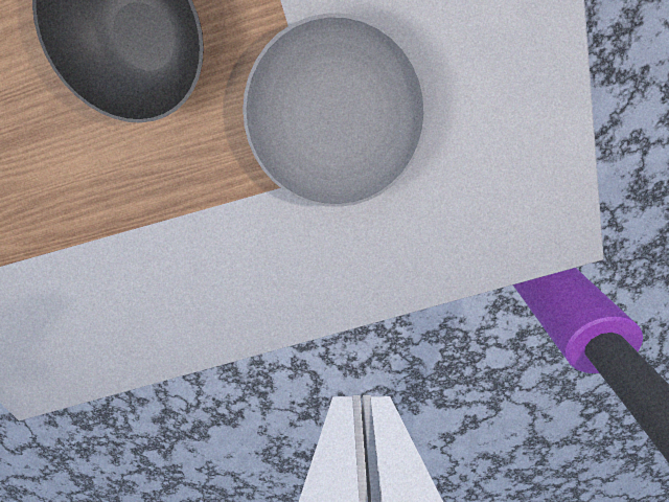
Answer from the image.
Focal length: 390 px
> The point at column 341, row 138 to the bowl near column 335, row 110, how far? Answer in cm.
2.8
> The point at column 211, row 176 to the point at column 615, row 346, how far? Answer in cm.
49.6
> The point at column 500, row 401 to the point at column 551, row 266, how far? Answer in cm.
115.6
